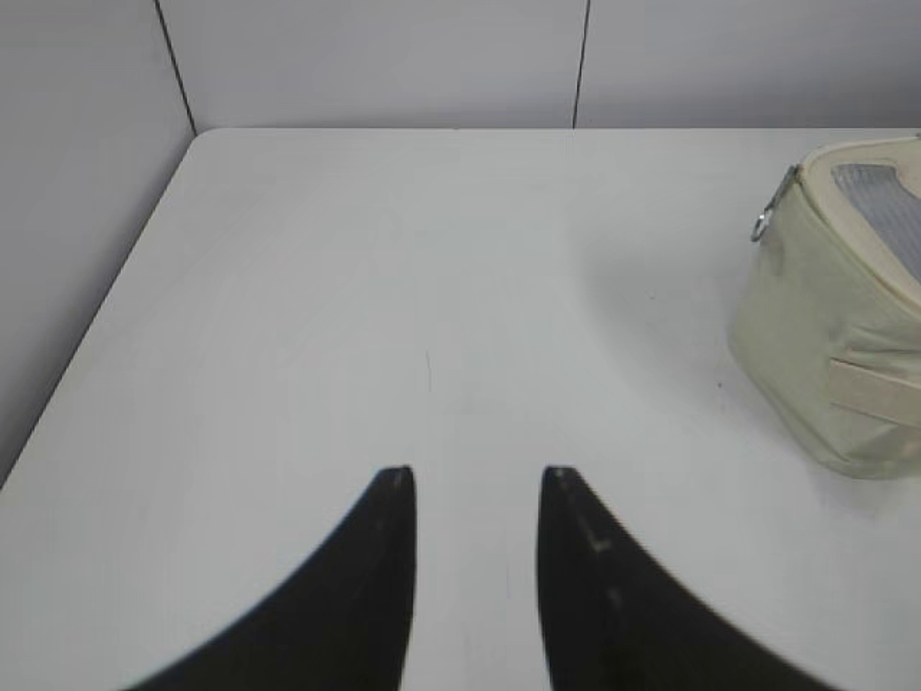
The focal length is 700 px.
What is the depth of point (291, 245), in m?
0.555
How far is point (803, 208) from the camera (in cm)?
35.6
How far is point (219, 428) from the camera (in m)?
0.428
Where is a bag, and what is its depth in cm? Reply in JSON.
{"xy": [835, 346], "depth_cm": 35.8}
